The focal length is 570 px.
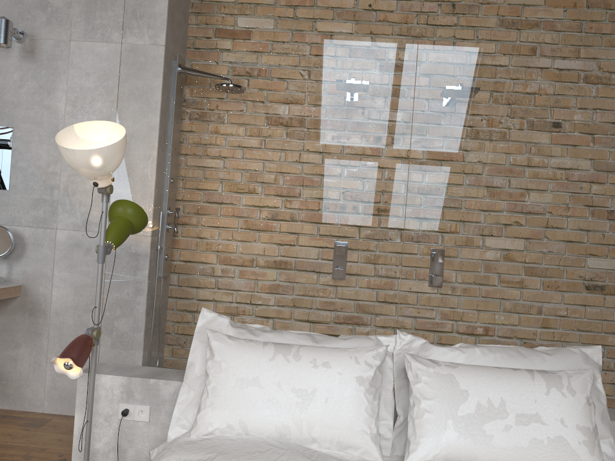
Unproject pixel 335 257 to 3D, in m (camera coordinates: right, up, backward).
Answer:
(0.13, -0.13, -2.68)

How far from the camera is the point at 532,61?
263cm

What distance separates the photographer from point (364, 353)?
2.19m

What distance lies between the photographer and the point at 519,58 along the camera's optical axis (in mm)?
2635

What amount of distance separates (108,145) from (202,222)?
1.89ft

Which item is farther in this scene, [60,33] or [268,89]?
[60,33]

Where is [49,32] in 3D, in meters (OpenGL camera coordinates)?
(-1.54, 1.18, -3.44)

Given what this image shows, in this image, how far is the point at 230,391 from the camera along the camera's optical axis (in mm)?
2095

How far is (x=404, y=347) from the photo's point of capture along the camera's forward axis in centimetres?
243

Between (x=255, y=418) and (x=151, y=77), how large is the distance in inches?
65.7

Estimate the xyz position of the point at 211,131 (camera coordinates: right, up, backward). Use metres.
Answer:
(-0.45, 0.47, -2.73)

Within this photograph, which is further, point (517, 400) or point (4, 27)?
point (4, 27)

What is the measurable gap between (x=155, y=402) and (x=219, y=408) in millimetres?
580

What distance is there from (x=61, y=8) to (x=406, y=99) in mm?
2196

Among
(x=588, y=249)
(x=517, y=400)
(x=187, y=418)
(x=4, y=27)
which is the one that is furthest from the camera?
(x=4, y=27)

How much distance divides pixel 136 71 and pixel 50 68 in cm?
101

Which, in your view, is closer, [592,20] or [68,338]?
[592,20]

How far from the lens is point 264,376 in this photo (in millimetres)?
2114

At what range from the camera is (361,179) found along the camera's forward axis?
8.78 ft

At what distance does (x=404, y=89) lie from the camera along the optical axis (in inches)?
105

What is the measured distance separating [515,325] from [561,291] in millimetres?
258

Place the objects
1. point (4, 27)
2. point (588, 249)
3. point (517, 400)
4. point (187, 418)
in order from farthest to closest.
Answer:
point (4, 27), point (588, 249), point (187, 418), point (517, 400)

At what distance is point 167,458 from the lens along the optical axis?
6.45 feet
